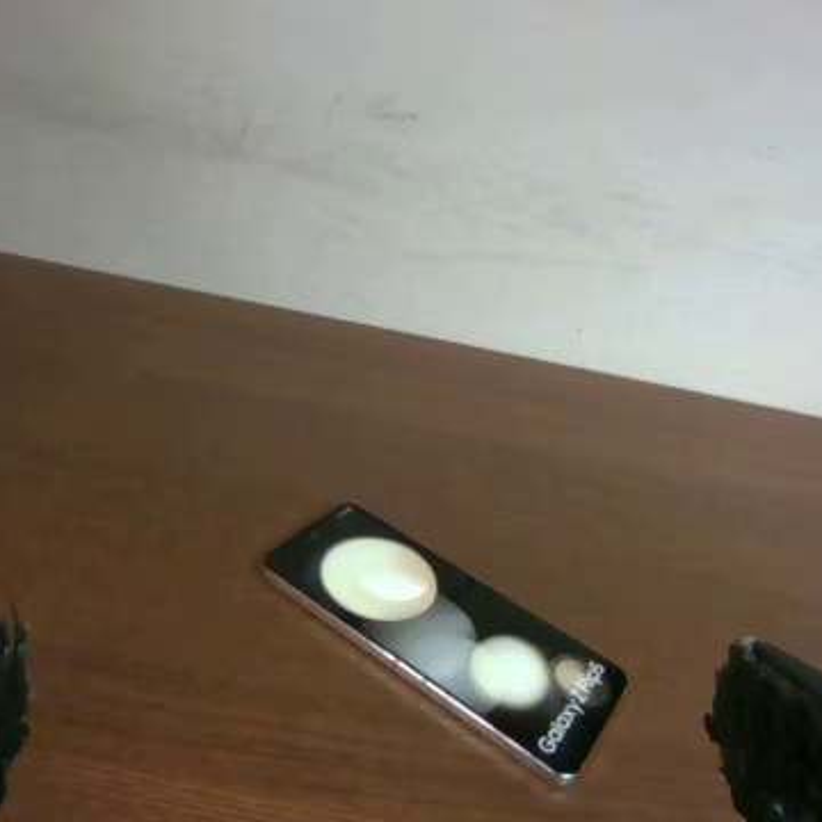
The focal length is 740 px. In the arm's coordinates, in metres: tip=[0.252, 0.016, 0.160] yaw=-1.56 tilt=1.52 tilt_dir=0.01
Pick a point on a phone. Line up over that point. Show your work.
Phone: pixel (533, 688)
Spot straight below the gripper: below the picture
Offset right in the picture ≈ 0.090 m
Offset up in the picture ≈ 0.151 m
Picture right, in the arm's axes = (cos(yaw), sin(yaw)) = (cos(-1.56), sin(-1.56)) = (0.011, -1.000)
Picture up, in the arm's axes = (-sin(yaw), cos(yaw)) = (1.000, 0.011)
Move = offset right × picture right + offset up × picture up = 0.090 × (0.011, -1.000) + 0.151 × (1.000, 0.011) = (0.152, -0.088) m
New position = tip + move = (0.252, 0.016) + (0.152, -0.088) = (0.404, -0.072) m
Length of the move = √(0.152² + (-0.088)²) = 0.176 m
Lined up before the move (within 0.02 m)? 0.176 ≥ 0.02, so no
